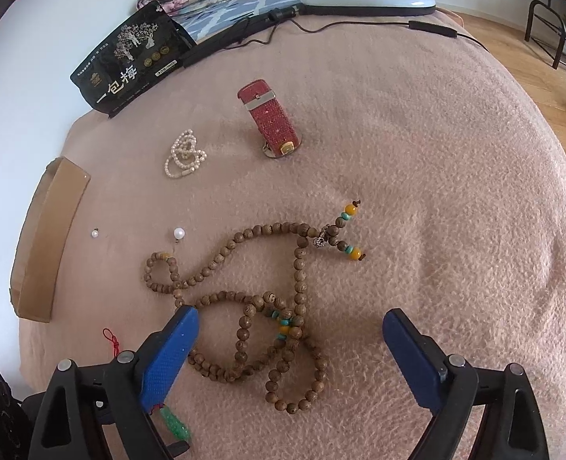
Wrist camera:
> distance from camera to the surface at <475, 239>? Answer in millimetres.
110
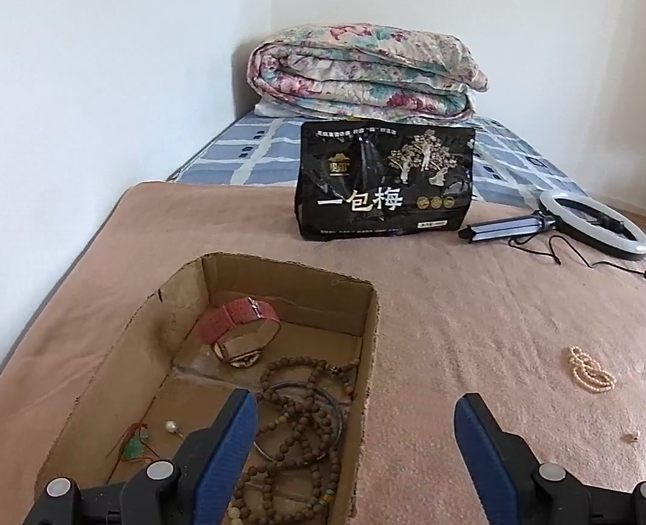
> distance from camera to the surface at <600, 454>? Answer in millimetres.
215
